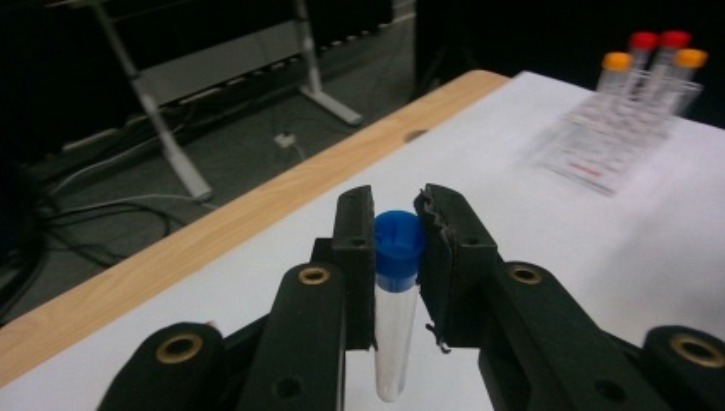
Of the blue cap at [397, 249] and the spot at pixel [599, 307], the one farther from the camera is the spot at pixel [599, 307].
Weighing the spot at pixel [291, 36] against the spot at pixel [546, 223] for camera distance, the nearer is the spot at pixel [546, 223].
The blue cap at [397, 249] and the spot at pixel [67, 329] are 430 mm apart.
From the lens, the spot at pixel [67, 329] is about 372 mm away.
